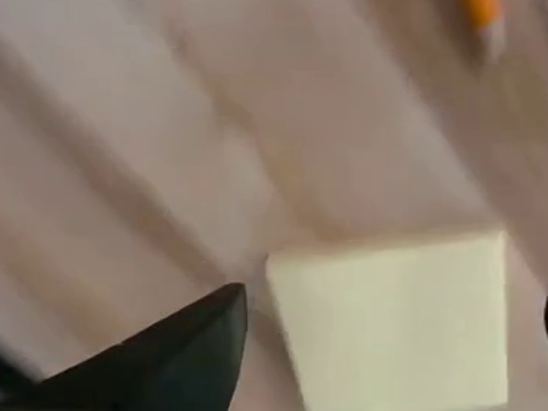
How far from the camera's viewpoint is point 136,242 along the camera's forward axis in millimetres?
169

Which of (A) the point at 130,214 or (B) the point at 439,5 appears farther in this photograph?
(A) the point at 130,214

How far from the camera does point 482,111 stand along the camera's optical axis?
0.135 metres

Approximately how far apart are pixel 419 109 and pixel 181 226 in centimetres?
8.5

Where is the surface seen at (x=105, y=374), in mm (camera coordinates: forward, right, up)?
(69, -23, -23)

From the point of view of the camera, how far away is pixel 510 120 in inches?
5.28

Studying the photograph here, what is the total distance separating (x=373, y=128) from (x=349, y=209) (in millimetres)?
28

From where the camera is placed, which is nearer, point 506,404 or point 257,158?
point 257,158

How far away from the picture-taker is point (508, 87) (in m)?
0.131

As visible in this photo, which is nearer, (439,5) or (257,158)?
(439,5)

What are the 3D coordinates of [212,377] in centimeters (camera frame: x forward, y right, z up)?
(8.9, -1.1, -3.1)

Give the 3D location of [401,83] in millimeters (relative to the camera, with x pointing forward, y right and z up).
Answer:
(135, 37, 35)

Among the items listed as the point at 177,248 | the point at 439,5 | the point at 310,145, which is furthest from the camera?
the point at 177,248

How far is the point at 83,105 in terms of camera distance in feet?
0.500

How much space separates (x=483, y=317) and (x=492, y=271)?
0.058ft

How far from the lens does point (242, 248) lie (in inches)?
6.48

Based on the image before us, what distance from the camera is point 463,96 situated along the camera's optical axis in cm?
13.4

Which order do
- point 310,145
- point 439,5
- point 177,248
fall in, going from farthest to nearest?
point 177,248
point 310,145
point 439,5

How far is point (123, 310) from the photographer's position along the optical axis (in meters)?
0.182

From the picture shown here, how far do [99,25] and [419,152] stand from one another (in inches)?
3.82

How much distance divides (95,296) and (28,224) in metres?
0.032

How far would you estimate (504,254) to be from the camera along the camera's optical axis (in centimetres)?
15.2

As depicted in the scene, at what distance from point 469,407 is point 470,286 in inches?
2.18
